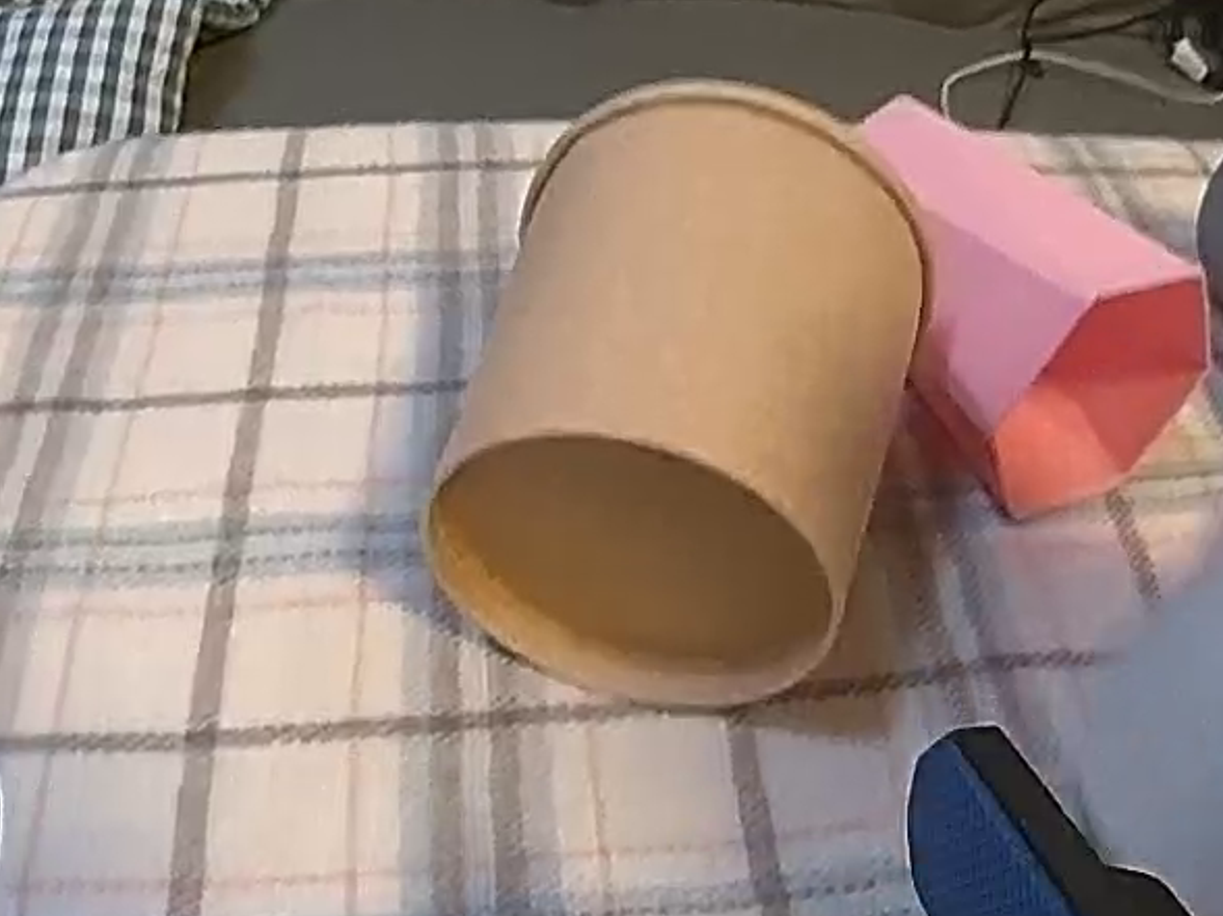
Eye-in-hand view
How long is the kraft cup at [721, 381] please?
about 0.117 m
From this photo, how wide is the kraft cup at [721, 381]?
about 0.070 m
